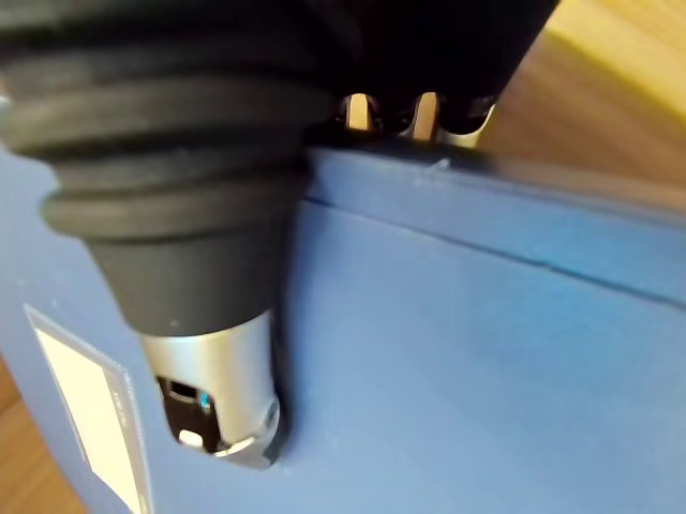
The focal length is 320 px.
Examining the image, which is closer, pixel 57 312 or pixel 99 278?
pixel 99 278

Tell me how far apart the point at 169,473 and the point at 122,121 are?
0.495 ft

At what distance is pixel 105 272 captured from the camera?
6.4cm

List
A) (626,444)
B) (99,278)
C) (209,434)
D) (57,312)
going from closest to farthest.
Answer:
(626,444) → (209,434) → (99,278) → (57,312)

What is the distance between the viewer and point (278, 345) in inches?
3.56

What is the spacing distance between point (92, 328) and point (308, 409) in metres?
0.095

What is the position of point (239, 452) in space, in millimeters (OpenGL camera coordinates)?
(-26, -50, -90)

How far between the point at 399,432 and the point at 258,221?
0.061 metres

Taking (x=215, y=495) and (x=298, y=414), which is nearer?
(x=298, y=414)

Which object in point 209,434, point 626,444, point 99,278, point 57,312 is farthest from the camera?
point 57,312

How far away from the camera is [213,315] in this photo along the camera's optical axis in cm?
6.8

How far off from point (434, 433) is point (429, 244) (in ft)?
0.149

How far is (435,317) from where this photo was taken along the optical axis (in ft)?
0.216

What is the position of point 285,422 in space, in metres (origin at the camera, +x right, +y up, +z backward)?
(-0.014, -0.046, -0.097)

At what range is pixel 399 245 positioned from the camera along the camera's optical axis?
0.064m

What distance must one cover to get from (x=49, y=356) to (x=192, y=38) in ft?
0.565

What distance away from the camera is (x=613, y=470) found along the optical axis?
0.198 ft

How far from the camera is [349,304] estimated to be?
0.241 ft

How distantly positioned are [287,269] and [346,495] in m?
0.073

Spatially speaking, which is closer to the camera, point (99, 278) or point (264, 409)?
point (264, 409)

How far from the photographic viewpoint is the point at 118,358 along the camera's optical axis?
0.407ft

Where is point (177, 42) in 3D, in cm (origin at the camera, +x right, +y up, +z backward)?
(-2.2, 3.2, -4.5)

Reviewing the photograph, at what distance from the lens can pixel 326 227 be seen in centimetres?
6.9
